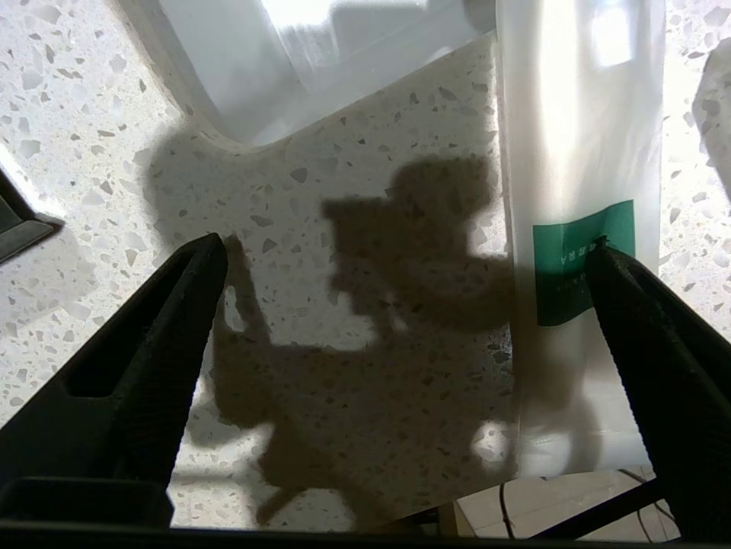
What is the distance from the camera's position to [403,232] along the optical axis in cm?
13.4

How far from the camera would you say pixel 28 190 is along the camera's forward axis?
133 mm

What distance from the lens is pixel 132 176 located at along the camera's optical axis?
0.430 feet

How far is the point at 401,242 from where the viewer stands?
0.443 ft

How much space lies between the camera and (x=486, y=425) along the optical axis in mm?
156

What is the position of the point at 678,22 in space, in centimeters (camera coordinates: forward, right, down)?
(11.3, 7.1, -5.7)

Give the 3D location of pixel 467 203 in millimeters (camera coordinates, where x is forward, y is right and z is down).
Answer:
(130, 26, -19)

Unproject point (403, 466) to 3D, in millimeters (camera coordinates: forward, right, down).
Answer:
(163, 12, 63)

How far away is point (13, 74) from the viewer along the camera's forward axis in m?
0.123

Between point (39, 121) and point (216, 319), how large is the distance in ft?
0.223

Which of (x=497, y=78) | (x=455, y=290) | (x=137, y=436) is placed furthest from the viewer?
(x=455, y=290)

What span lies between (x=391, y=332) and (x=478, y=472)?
60 millimetres

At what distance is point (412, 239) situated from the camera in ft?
0.441

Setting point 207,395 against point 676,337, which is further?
point 207,395

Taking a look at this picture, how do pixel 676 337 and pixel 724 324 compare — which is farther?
pixel 724 324

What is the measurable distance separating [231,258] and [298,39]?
59 millimetres

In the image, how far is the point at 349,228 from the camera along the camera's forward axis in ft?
0.440

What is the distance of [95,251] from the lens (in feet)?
0.455

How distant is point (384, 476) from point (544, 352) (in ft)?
0.222

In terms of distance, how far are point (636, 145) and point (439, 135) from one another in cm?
4.6

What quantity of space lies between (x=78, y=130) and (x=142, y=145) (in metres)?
0.017

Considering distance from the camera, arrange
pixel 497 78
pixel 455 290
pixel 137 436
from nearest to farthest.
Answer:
1. pixel 137 436
2. pixel 497 78
3. pixel 455 290

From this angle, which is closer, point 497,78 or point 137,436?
point 137,436
